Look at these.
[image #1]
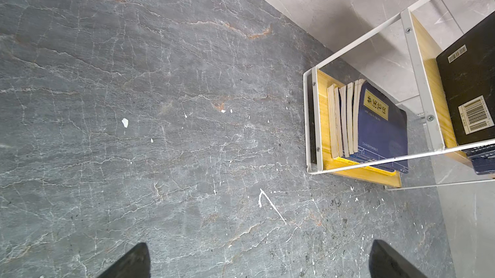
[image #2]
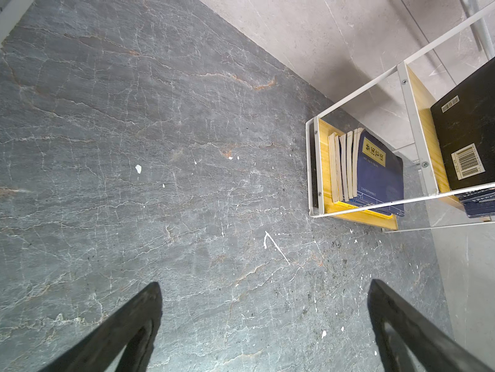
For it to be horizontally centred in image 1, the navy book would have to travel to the left.
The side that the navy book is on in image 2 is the right.
